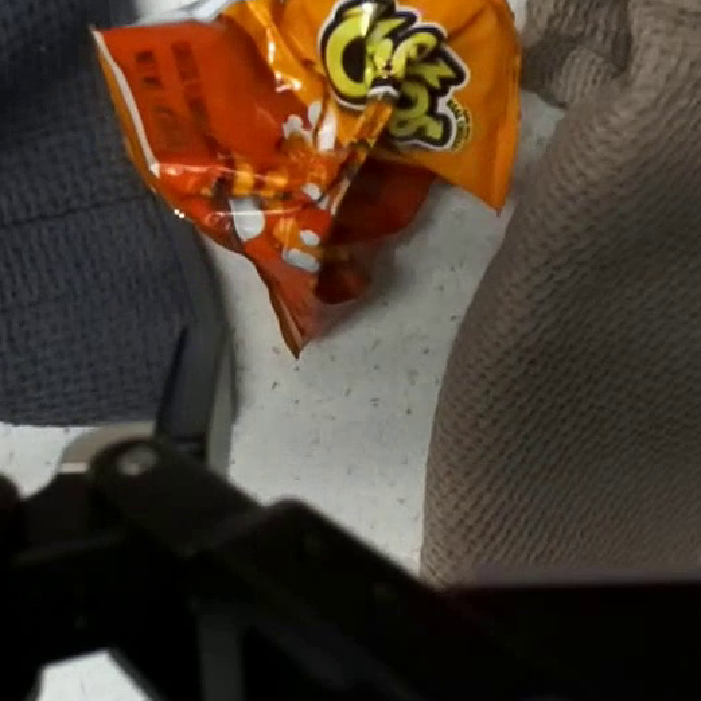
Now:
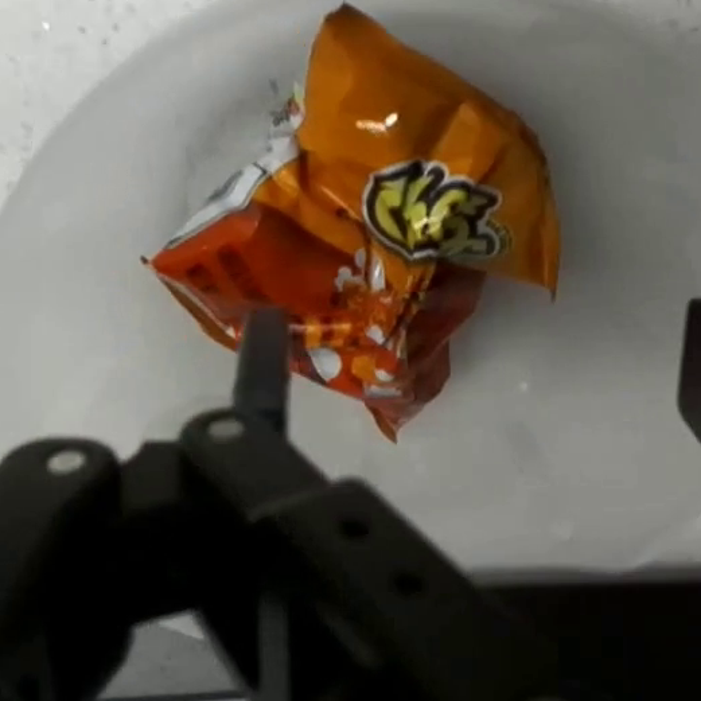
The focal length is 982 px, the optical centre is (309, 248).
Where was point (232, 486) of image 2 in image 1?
on the gripper
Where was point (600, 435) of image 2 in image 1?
out of view
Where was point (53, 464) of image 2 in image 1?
on the gripper
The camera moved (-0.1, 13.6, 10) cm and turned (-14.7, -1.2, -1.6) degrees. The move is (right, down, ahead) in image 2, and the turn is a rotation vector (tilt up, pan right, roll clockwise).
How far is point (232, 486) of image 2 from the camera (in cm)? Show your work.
Match in image 1: it moves with the camera, so can't triangulate
Depth by eye ≈ 10.7 cm
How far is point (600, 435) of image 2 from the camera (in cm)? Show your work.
Match in image 1: out of view, so can't triangulate
Depth by eye ≈ 35.5 cm
